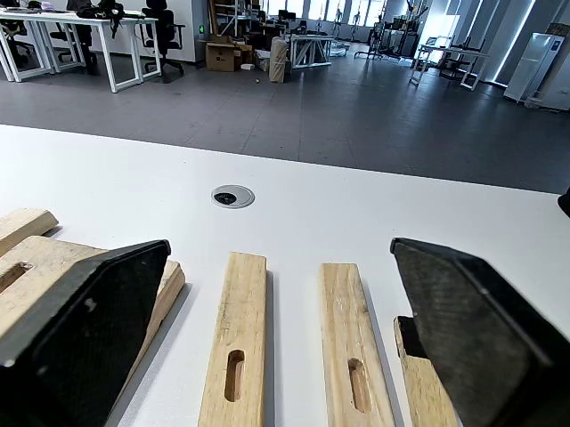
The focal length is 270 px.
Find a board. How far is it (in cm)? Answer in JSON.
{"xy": [354, 384], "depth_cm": 18.3}
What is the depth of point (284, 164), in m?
0.450
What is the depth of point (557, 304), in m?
0.270
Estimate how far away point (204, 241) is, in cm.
28.7
